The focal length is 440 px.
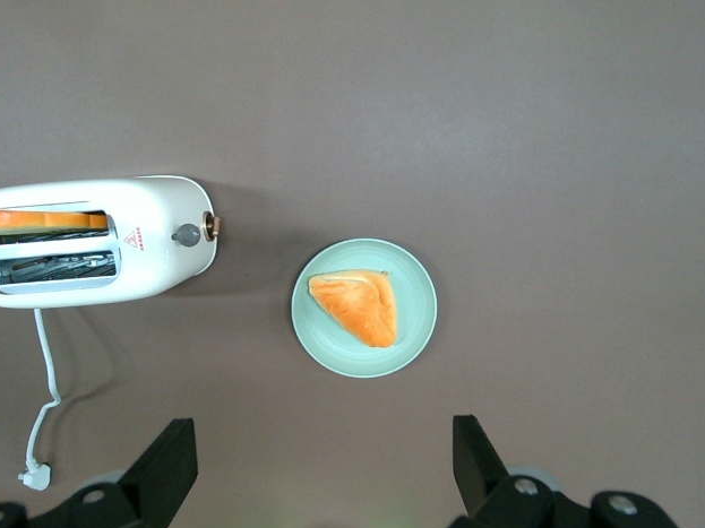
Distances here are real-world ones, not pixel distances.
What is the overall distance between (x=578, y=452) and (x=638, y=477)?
0.356 ft

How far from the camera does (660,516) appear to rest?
8.4 centimetres

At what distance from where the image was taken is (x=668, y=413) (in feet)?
2.147

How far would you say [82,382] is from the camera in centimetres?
64.5

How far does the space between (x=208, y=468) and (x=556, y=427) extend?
53.7cm

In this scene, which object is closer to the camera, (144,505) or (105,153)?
(144,505)

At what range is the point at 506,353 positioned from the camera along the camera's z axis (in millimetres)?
637

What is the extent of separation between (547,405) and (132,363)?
620 mm

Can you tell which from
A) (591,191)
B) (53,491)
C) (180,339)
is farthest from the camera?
(53,491)

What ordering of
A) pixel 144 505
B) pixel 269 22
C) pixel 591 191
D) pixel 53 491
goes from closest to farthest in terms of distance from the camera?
pixel 144 505, pixel 269 22, pixel 591 191, pixel 53 491

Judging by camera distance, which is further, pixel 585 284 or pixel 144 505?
pixel 585 284

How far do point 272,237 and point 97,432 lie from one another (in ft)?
1.333

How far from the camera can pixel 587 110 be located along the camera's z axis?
57.3 cm

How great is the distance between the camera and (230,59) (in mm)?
562

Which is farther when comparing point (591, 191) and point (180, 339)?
point (180, 339)

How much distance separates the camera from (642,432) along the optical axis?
2.167 feet

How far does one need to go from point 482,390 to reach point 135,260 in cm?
50.1

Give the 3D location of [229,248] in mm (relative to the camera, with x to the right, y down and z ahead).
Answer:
(-171, -22, 607)

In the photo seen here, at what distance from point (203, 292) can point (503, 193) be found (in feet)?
1.443

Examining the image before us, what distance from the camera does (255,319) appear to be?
627 mm

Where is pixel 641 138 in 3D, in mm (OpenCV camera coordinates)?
(390, -170, 580)

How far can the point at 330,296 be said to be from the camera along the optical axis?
581mm

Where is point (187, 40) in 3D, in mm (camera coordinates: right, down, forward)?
(-213, -289, 558)
